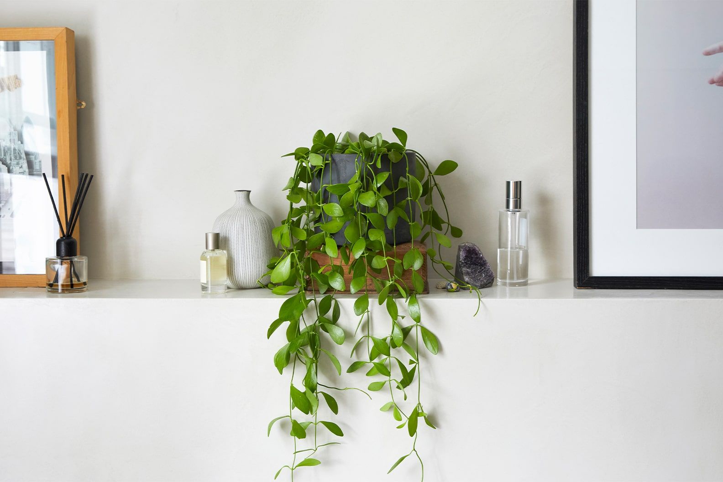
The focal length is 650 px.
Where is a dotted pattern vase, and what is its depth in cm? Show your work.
Location: (246, 242)
Endpoints: (241, 191), (251, 287)
Span in pixels = sqrt((251 - 241)**2 + (287 - 191)**2) = 97 px
Physical span ~ 15.1 cm
Distance = focal length * physical span / span in pixels = 650 * 15.1 / 97 = 101.2 cm
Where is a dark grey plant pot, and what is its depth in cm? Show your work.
Location: (349, 170)
Endpoints: (327, 165), (414, 213)
Span in pixels = sqrt((414 - 327)**2 + (213 - 165)**2) = 99 px
Physical span ~ 15.0 cm
Distance = focal length * physical span / span in pixels = 650 * 15.0 / 99 = 98.5 cm
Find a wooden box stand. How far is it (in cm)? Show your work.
Location: (383, 275)
Endpoints: (309, 283), (425, 264)
Span in pixels = sqrt((425 - 309)**2 + (283 - 264)**2) = 118 px
Physical span ~ 17.7 cm
Distance = focal length * physical span / span in pixels = 650 * 17.7 / 118 = 97.5 cm
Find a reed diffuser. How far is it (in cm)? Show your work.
Location: (65, 245)
Endpoints: (64, 291), (80, 173)
Span in pixels = sqrt((80 - 64)**2 + (291 - 173)**2) = 119 px
Physical span ~ 18.9 cm
Distance = focal length * physical span / span in pixels = 650 * 18.9 / 119 = 103.2 cm
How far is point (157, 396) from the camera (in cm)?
96.0
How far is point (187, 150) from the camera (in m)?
1.117
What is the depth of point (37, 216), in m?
1.082
